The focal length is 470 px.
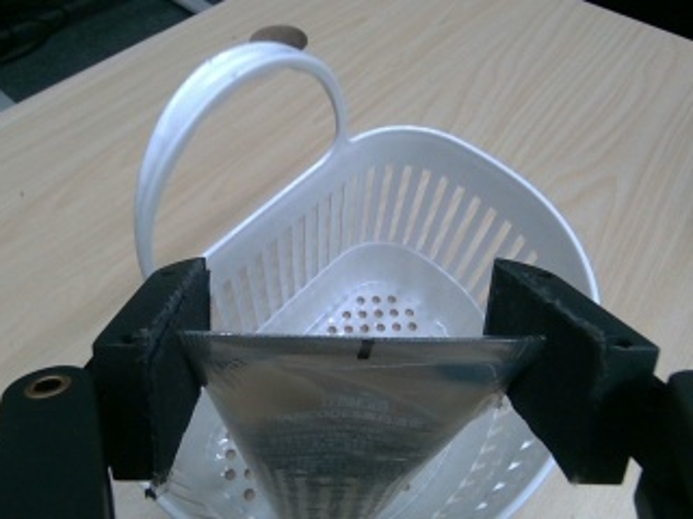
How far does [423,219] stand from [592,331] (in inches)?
5.98

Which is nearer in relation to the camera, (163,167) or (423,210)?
(163,167)

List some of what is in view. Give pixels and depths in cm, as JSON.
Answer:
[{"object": "silvery foil pouch", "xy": [341, 418], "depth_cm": 8.1}]

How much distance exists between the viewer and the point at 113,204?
28.6 cm

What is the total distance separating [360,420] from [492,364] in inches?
0.95

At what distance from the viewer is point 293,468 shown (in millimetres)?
93

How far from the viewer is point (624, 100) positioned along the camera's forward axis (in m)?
0.383

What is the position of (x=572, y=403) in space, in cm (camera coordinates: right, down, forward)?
(3.5, 2.2, 7.6)

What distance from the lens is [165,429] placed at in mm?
72

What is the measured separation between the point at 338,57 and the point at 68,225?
250 millimetres

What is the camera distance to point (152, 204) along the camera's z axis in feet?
0.378

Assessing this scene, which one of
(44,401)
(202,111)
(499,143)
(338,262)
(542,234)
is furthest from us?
(499,143)

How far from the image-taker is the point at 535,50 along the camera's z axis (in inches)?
16.35

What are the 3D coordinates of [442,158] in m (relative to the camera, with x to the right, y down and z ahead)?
(0.039, -0.041, 0.195)

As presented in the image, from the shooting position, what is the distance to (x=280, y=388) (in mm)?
76

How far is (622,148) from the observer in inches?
13.85

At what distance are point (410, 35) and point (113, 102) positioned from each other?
255 millimetres

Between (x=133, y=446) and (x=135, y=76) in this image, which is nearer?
(x=133, y=446)
